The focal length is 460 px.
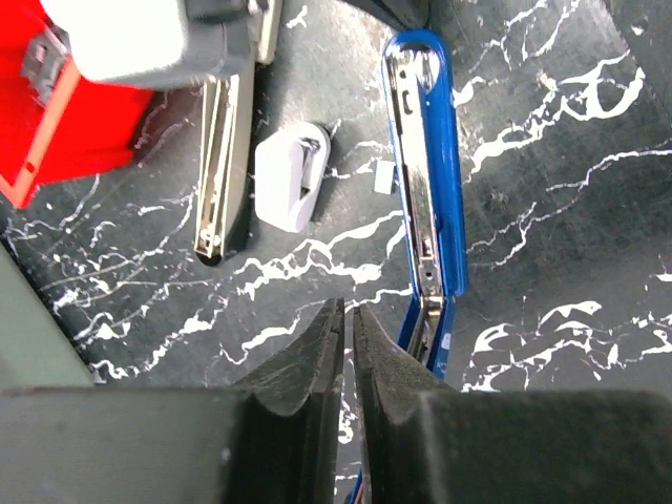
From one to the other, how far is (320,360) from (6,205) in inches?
17.78

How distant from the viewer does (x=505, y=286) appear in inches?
10.52

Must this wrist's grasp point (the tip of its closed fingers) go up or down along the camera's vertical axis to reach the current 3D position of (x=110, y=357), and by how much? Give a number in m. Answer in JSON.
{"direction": "down", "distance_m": 0.081}

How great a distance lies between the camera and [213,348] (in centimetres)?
37.8

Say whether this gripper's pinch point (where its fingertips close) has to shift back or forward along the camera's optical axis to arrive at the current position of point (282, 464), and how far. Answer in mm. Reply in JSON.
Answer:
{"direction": "back", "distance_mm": 98}

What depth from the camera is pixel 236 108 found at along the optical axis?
275 millimetres

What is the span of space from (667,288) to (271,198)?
22.3cm

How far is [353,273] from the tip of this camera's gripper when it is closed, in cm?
15.6

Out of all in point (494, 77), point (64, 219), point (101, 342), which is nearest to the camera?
point (494, 77)

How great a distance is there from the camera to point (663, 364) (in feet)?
0.803

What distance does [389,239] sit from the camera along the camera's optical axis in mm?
287

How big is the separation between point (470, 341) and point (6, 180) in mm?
313

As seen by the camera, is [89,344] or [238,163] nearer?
[238,163]

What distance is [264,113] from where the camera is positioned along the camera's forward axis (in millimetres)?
295

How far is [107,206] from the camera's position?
14.79 inches

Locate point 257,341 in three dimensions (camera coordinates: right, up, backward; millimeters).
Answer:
(-61, -70, -357)

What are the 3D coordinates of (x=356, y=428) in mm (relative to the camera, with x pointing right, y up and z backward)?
(16, -136, -345)

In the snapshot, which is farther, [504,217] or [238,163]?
[238,163]

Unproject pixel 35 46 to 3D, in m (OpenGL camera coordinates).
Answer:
(-0.221, 0.151, -0.341)

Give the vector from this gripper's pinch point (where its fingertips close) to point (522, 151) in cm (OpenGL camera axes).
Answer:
(9.7, 7.3, -9.2)

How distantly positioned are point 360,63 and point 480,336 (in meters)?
0.181

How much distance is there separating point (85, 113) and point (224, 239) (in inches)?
4.37

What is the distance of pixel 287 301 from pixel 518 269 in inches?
6.37

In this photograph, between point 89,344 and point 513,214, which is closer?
point 513,214

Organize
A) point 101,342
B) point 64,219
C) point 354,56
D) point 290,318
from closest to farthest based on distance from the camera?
point 354,56 < point 290,318 < point 64,219 < point 101,342

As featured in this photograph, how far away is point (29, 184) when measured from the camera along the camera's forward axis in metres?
0.286

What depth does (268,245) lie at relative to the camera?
325 mm
